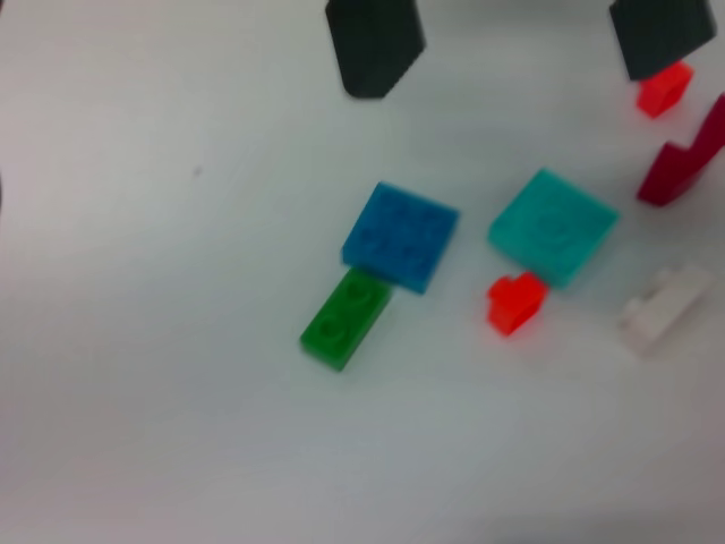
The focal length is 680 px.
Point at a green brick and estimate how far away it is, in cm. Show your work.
Location: (346, 319)
Opposite edges: (317, 358), (373, 277)
Span in the image = √((373 − 317)² + (358 − 277)²) = 98 px
Actual span ≈ 3.4 cm
Distance = focal length × actual span ÷ span in the image = 680 × 3.4 ÷ 98 = 23.6 cm
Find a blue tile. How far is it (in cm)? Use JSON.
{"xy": [399, 235], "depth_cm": 24.0}
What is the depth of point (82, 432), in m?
0.220
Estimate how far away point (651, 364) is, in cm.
22.4
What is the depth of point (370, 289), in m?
0.232
